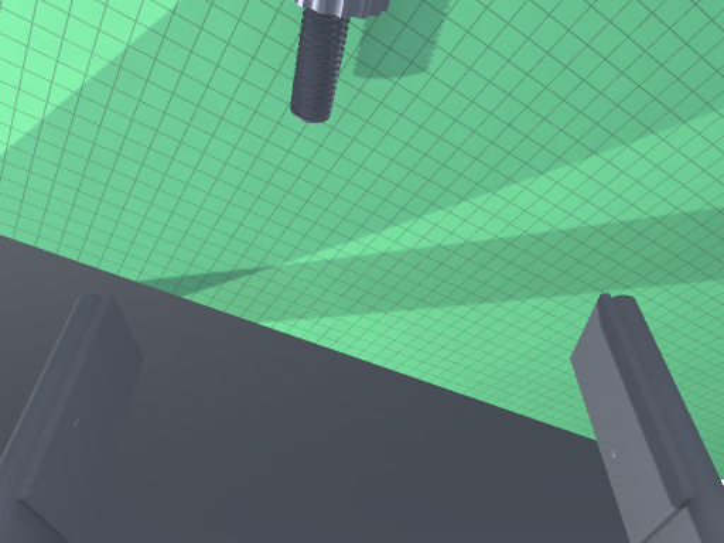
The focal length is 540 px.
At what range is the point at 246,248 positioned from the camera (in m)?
0.359

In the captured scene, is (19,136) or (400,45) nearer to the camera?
(400,45)

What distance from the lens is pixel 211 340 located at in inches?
63.76

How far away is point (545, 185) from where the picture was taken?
0.323 metres

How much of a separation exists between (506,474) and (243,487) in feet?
3.899

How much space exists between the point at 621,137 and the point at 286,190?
0.624ft

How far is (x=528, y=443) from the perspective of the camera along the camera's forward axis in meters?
2.183

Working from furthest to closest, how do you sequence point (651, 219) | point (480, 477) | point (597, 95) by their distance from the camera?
point (480, 477) > point (651, 219) > point (597, 95)

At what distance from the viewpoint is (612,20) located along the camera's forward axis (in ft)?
0.823

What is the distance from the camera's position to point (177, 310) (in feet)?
4.957

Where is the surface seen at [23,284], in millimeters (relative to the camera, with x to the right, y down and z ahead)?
(-884, 35, 1422)

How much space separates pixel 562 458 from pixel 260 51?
240.3 centimetres

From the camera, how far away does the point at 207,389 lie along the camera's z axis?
1.834 metres

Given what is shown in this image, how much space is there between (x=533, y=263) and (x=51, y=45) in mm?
306

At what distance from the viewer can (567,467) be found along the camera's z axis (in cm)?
237.1

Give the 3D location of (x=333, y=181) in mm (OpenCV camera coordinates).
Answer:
(-17, -52, 318)

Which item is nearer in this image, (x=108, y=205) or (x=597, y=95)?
(x=597, y=95)
